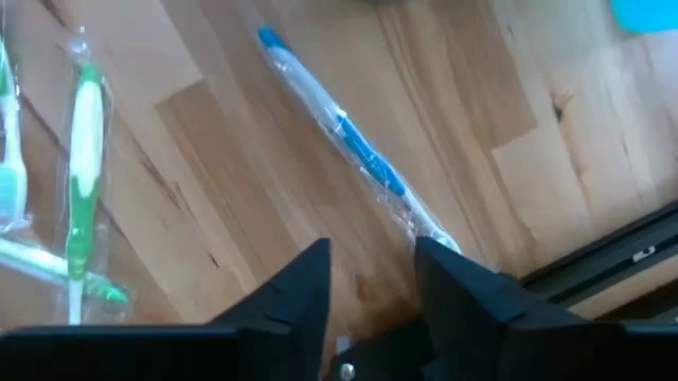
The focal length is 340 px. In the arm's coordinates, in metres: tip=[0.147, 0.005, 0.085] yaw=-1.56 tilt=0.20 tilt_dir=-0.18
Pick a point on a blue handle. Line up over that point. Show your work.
Blue handle: pixel (348, 131)
Going straight down, the gripper lands at: (358, 194)
Gap right in the picture ≈ -0.007 m
Gap up in the picture ≈ 0.036 m
Picture right, in the arm's axes = (cos(yaw), sin(yaw)) = (cos(-1.56), sin(-1.56)) = (0.011, -1.000)
Picture up, in the arm's axes = (-sin(yaw), cos(yaw)) = (1.000, 0.011)
Move = gap right · picture right + gap up · picture up = -0.007 · (0.011, -1.000) + 0.036 · (1.000, 0.011) = (0.036, 0.007) m
Goal = tip + move = (0.147, 0.005) + (0.036, 0.007) = (0.183, 0.012) m
Length of the move = √(0.036² + 0.007²) = 0.037 m
Lined up before the move (within 0.02 m)? 0.037 ≥ 0.02, so no
